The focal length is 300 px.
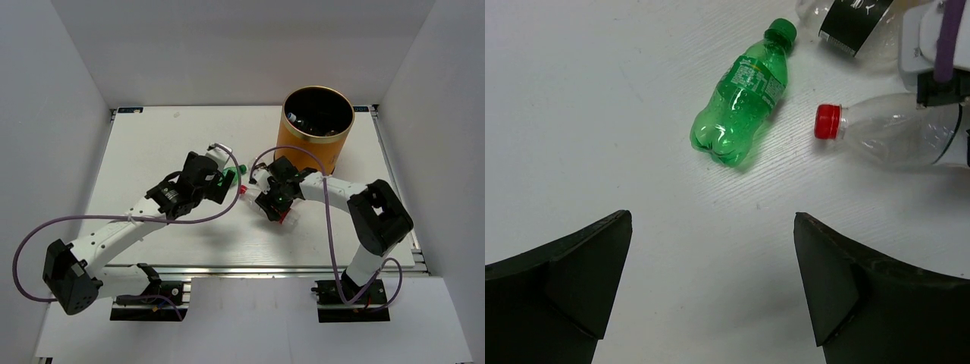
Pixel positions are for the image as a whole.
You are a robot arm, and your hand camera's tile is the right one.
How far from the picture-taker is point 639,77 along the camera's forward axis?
36.7cm

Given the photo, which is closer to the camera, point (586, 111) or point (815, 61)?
point (815, 61)

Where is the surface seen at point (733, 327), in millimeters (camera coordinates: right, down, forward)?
(12, 155, 322)

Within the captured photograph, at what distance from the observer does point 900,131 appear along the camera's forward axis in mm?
253

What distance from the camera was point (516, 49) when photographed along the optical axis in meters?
0.42

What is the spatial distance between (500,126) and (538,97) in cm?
7.4

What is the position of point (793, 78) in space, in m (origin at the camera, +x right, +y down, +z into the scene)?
(0.078, -0.116, 0.323)

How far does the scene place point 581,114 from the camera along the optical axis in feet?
1.26

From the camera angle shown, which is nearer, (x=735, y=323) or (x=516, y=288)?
(x=516, y=288)

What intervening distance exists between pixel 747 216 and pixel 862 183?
12.3 centimetres

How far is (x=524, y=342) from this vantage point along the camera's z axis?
0.239 ft

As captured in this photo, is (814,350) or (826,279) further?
(814,350)

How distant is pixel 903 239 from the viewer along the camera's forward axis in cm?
28.7

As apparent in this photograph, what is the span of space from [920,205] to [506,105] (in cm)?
52.9

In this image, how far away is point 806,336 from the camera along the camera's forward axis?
304 millimetres

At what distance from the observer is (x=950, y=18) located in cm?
14.4

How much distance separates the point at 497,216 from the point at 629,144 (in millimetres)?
224

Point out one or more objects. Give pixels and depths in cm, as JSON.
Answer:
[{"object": "green bottle", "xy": [743, 95], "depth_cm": 27.7}]
